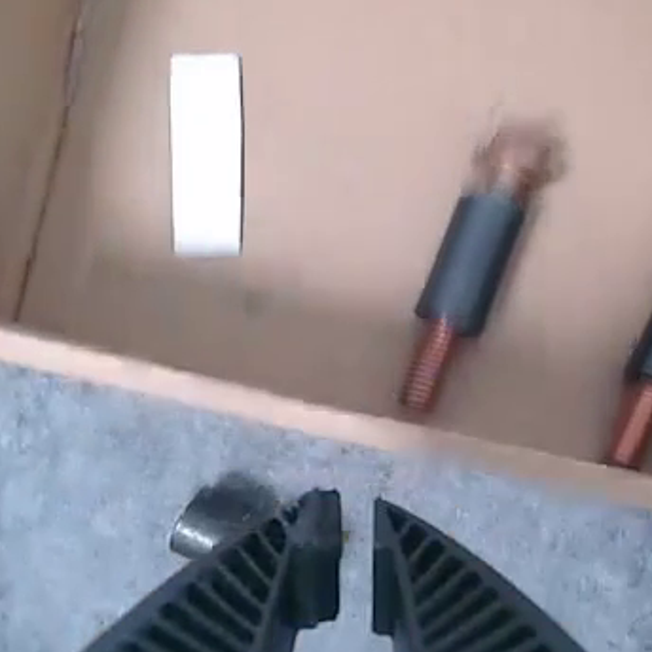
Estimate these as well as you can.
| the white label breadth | 0.019 m |
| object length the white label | 0.053 m |
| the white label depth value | 0.223 m |
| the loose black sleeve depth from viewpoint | 0.200 m |
